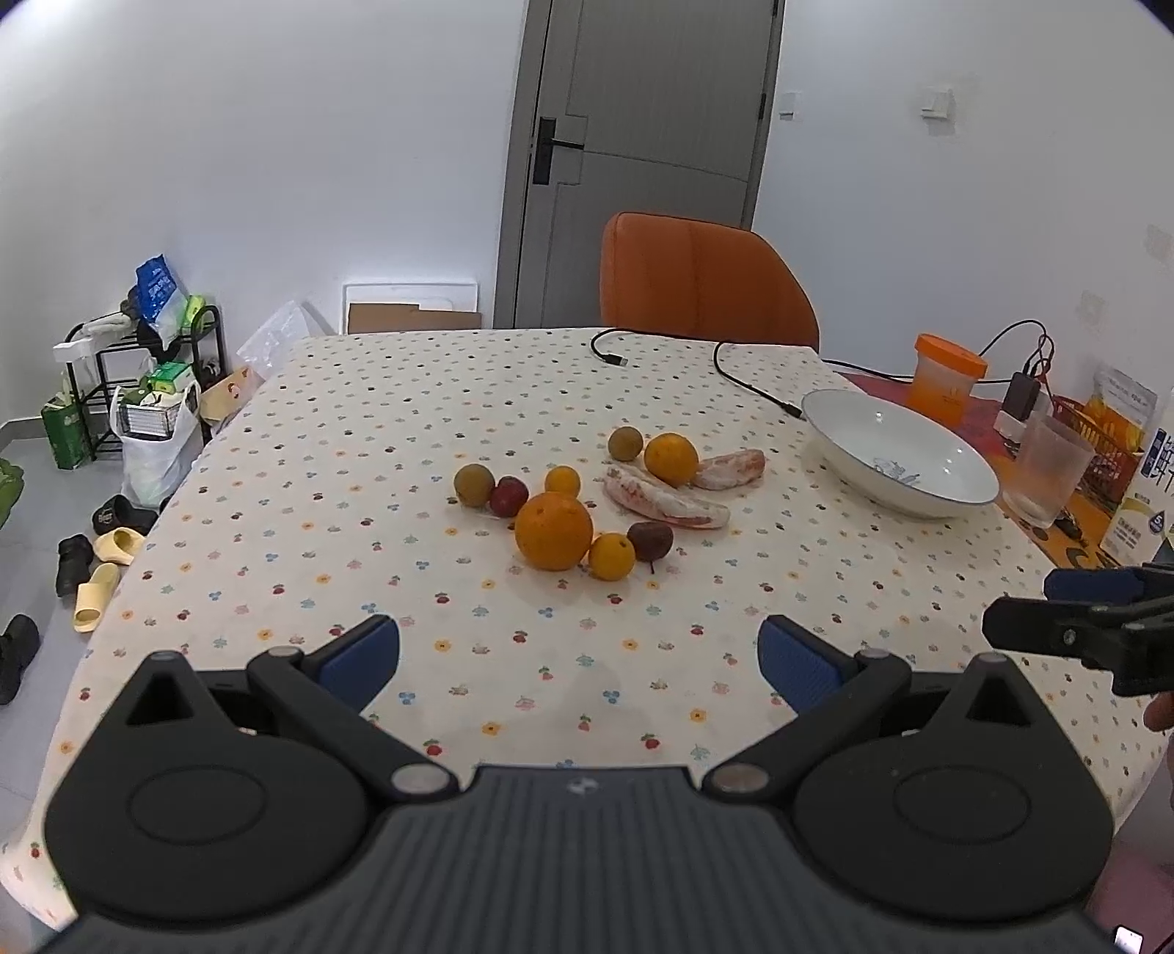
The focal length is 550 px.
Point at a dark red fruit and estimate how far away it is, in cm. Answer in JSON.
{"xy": [650, 541], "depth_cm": 30.6}
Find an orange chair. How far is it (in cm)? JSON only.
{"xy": [705, 283], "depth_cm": 86.8}
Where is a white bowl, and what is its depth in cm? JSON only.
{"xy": [901, 453], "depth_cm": 48.2}
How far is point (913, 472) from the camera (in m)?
0.456
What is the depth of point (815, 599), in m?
0.298
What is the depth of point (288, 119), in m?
1.265
